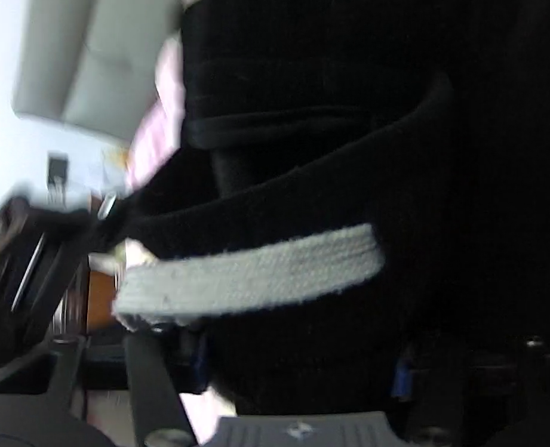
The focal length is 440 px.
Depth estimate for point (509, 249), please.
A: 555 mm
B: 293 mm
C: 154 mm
C
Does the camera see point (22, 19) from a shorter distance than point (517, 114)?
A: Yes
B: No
B
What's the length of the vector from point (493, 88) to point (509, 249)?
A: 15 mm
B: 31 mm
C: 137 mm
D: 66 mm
D
